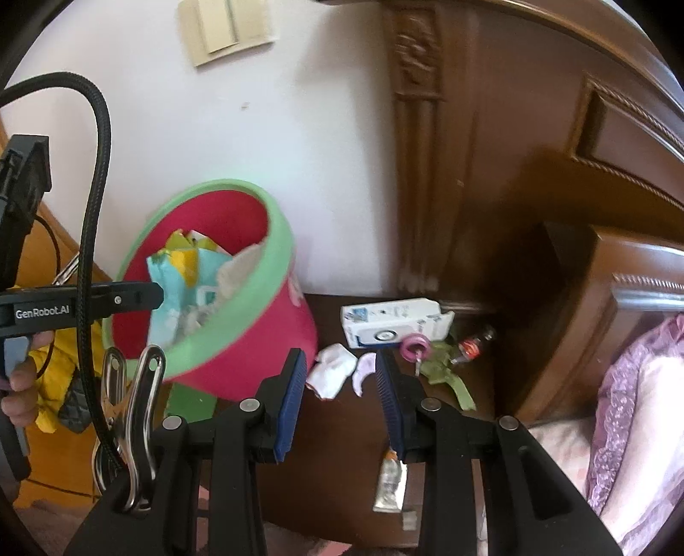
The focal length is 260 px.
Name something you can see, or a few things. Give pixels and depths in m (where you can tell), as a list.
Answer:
- white scrap (331, 374): 0.359 m
- white box (393, 320): 0.346 m
- small tube (390, 487): 0.276 m
- bin (256, 342): 0.226 m
- pink ring (413, 347)
- wooden bedframe (534, 171): 0.181 m

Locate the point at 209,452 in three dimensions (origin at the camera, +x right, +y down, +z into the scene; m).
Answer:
(-0.043, 0.053, 0.064)

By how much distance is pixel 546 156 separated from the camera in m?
0.165

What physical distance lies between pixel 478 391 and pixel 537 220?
0.828ft

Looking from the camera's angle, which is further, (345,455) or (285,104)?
(345,455)

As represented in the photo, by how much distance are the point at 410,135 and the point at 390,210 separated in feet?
0.410

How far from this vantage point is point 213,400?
1.254ft

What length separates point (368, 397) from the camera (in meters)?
0.359

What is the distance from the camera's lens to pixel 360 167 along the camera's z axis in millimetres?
256

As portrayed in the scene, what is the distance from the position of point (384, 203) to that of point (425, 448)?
0.268m

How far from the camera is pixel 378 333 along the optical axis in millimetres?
365

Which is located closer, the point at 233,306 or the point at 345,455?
the point at 233,306

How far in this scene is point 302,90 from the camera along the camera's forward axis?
0.190 m

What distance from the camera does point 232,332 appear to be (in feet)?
0.580

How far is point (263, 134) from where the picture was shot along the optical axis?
0.752 feet

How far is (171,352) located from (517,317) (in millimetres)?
379

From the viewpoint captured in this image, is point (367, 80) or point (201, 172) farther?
point (201, 172)

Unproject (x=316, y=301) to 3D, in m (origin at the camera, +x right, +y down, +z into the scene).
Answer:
(-0.045, 0.025, 0.444)
